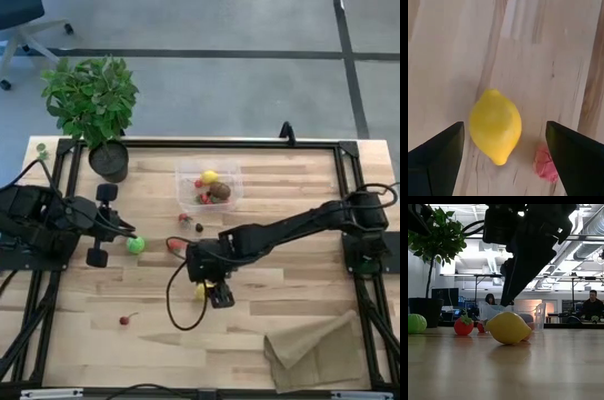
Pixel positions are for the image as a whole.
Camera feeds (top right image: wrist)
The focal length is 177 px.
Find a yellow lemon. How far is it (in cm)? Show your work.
Location: (496, 126)
Opposite edges: (479, 148), (512, 102)
Apparent size = √((512 − 479)² + (148 − 102)²) = 57 px
True size ≈ 4.5 cm
Depth = focal length × true size ÷ apparent size = 177 × 4.5 ÷ 57 = 14.0 cm
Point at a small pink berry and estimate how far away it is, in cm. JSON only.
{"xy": [546, 163], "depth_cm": 14.2}
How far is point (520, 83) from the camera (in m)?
0.17
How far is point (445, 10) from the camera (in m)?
0.18
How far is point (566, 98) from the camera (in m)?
0.16
